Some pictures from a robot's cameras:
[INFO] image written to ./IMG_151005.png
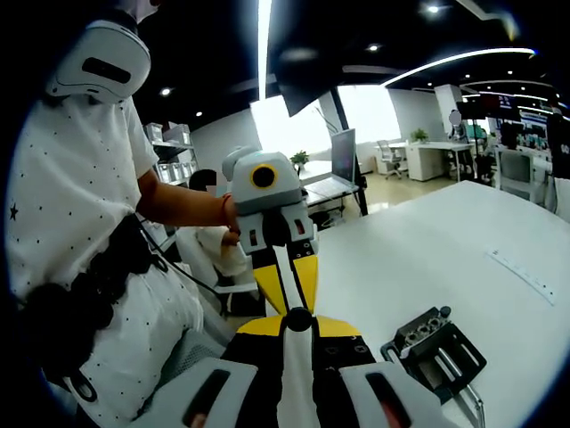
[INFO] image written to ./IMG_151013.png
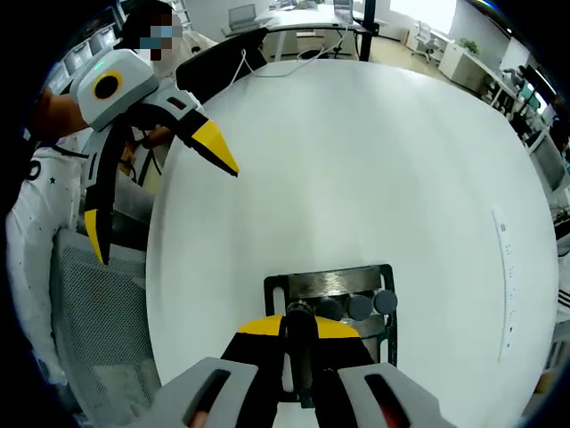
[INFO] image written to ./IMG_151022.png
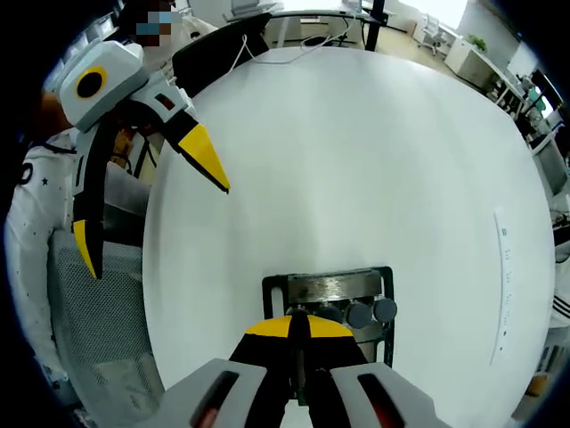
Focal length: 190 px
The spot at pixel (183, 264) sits 20.4 centimeters from the camera.
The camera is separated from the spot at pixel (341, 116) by 24.3 centimeters.
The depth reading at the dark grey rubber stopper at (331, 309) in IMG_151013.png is 12.7 centimeters.
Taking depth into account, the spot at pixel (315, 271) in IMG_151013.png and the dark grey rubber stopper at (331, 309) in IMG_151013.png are 7.3 centimeters apart.
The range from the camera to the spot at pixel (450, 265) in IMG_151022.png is 18.5 centimeters.
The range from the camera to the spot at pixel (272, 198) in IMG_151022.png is 21.7 centimeters.
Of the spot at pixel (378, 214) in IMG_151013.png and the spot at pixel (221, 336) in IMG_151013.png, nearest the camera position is the spot at pixel (221, 336) in IMG_151013.png.
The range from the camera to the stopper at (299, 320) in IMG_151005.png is 11.9 centimeters.
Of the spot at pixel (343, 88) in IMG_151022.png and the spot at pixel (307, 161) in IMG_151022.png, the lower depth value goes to the spot at pixel (307, 161) in IMG_151022.png.
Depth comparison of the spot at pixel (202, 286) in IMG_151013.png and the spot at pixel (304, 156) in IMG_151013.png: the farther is the spot at pixel (304, 156) in IMG_151013.png.
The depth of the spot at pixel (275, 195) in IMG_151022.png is 21.8 centimeters.
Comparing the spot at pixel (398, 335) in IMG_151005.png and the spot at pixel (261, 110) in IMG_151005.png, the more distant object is the spot at pixel (261, 110) in IMG_151005.png.
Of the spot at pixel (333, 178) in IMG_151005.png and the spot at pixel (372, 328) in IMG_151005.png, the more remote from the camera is the spot at pixel (333, 178) in IMG_151005.png.
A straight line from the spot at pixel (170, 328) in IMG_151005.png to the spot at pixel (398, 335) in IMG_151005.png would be 31.7 centimeters long.
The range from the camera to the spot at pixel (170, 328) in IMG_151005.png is 17.1 centimeters.
